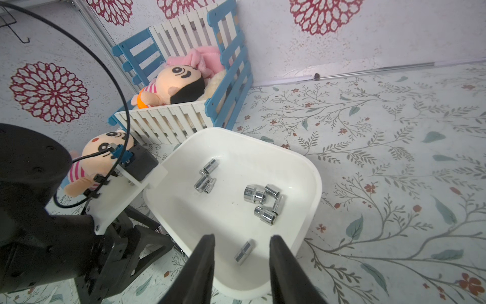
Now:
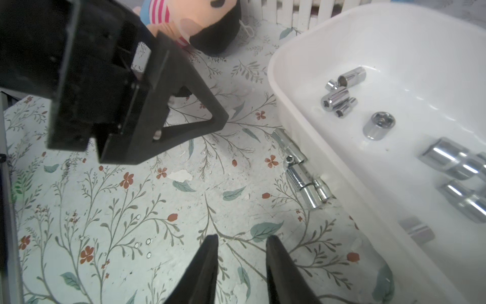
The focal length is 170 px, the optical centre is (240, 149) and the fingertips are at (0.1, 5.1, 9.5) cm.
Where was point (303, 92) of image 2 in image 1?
[181, 187]
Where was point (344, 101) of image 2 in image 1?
[206, 183]
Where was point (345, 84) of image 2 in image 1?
[207, 171]
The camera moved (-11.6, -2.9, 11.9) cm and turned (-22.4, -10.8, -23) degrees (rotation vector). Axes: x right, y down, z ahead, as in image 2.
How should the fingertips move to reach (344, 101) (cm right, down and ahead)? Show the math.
Match in image 1: (206, 183)
Lens distortion: small
Without the rotation = (206, 183) rotated by (22.4, 10.8, 23) degrees = (241, 108)
Parallax in x = 241 - 344 = -103 px
Pixels from centre = 241 - 240 = 1 px
Depth = (focal length * move right - pixels from centre * move ahead) / parallax = (170 * (-11.6) - 1 * 11.9) / (-103) = (-1972 - 11.9) / (-103) = -1983.9 / (-103) = 19.3 cm
Right of the camera ~ 11.9 cm
Down from the camera ~ -5.0 cm
From the fingertips = (right, down, depth) - fingertips = (11.9, -5.0, 19.3) - (0.1, 5.1, 9.5) = (11.8, -10.1, 9.8) cm
Between the fingers? no
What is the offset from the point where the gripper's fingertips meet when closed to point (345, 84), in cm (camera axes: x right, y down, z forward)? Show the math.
Match in image 1: (207, 171)
Lens distortion: small
Without the rotation = (207, 171) rotated by (22.4, 10.8, 23) degrees = (246, 97)
Parallax in x = 246 - 345 = -99 px
Pixels from centre = 246 - 240 = 6 px
Depth = (focal length * move right - pixels from centre * move ahead) / parallax = (170 * (-11.6) - 6 * 11.9) / (-99) = (-1972 - 71.4) / (-99) = -2043.4 / (-99) = 20.6 cm
Right of the camera ~ 12.7 cm
Down from the camera ~ -7.3 cm
From the fingertips = (right, down, depth) - fingertips = (12.7, -7.3, 20.6) - (0.1, 5.1, 9.5) = (12.6, -12.4, 11.1) cm
Between the fingers? no
